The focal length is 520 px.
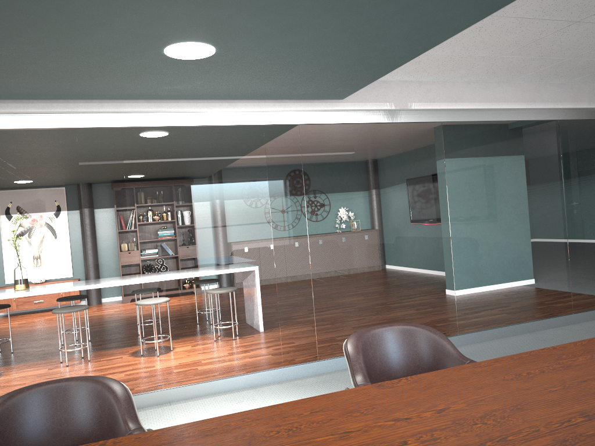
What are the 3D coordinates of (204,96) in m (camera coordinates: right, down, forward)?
(-0.62, -0.84, 3.42)

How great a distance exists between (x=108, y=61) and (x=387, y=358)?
76.3 inches

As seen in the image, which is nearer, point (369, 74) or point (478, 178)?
point (369, 74)

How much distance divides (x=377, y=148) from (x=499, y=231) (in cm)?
136

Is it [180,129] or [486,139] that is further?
[486,139]

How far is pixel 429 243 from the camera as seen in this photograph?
4231 mm

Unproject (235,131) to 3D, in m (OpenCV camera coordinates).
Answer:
(-0.44, -0.66, 3.70)

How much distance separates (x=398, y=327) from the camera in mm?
1891

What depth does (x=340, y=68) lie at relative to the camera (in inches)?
118

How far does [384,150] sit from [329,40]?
170cm

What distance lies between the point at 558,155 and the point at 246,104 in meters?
2.96

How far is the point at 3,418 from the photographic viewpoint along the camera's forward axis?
1394 mm

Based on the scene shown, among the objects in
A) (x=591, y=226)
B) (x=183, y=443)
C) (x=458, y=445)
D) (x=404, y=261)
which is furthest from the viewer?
(x=591, y=226)

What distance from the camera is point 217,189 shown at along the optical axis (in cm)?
364

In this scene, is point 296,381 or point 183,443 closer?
point 183,443

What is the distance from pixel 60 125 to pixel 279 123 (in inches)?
57.9

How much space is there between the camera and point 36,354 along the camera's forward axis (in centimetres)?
527

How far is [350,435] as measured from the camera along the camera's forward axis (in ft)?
3.65

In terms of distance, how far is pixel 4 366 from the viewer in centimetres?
490

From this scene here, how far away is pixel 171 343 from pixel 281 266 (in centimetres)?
94

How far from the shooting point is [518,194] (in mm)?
4550

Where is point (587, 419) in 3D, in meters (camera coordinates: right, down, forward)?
(0.62, 0.42, 1.10)

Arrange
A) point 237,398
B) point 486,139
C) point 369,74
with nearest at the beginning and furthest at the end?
1. point 369,74
2. point 237,398
3. point 486,139
